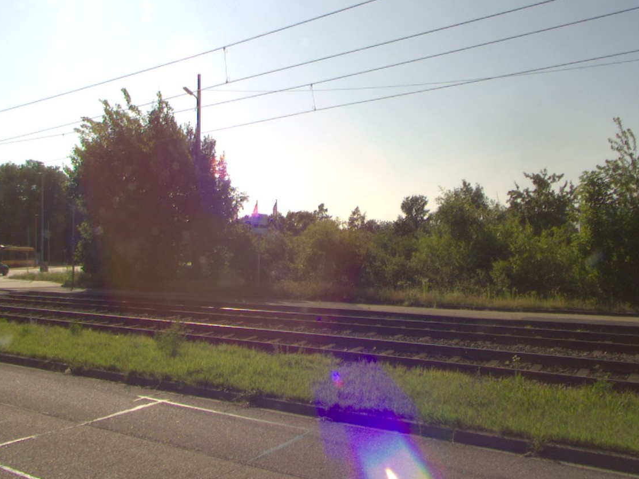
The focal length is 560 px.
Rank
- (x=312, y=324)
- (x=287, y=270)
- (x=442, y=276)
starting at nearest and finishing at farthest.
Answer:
(x=312, y=324), (x=442, y=276), (x=287, y=270)

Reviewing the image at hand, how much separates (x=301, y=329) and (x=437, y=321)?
389 cm

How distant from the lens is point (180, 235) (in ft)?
99.6

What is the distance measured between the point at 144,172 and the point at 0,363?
21437 millimetres

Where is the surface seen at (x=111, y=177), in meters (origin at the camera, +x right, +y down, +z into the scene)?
(-11.68, -3.34, 30.93)

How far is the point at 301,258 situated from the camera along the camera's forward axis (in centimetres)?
2653

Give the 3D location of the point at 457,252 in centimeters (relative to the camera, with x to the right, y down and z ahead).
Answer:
(584, 53, 2427)

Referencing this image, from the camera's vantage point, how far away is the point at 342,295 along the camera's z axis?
23.4m

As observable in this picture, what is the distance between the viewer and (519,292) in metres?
20.9

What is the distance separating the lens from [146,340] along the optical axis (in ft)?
33.0

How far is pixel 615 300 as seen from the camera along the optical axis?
1887 centimetres

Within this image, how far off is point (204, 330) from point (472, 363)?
6.68 metres

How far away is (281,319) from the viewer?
14628 mm

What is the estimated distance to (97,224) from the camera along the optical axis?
35.4 meters

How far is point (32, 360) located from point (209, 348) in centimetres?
276

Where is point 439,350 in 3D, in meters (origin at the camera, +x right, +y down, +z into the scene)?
(2.14, 1.93, 10.26)

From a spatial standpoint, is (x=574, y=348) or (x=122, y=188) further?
(x=122, y=188)

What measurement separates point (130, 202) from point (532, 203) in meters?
25.3

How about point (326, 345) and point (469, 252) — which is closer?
point (326, 345)

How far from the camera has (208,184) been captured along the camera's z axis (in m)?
29.6

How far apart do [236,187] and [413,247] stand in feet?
32.4

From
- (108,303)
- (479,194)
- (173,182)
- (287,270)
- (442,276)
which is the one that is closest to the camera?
(108,303)
